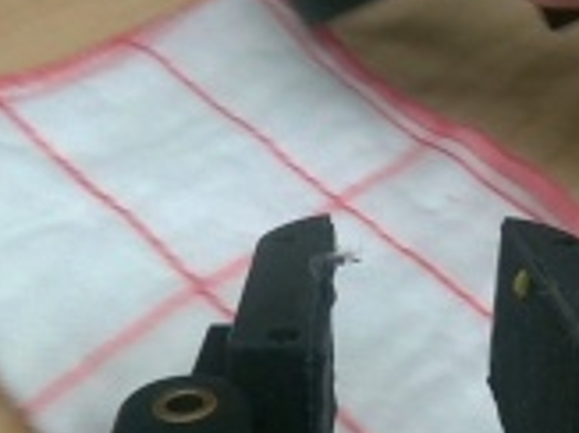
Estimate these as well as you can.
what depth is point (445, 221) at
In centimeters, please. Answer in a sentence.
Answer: The estimated depth of point (445, 221) from the camera is 20.7 cm.
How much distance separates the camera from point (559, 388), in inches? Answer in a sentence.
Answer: Seen from the camera, point (559, 388) lies at a depth of 3.1 in.
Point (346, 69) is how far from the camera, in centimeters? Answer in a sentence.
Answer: Looking through the camera, point (346, 69) is about 24.5 cm away.
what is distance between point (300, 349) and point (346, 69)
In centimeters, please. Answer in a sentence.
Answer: In the real scene, point (300, 349) and point (346, 69) are separated by 18.3 cm, point to point.
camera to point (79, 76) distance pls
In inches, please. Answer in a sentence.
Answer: The estimated depth of point (79, 76) from the camera is 9.2 in.
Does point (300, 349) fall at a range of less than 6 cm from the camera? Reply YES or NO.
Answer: NO
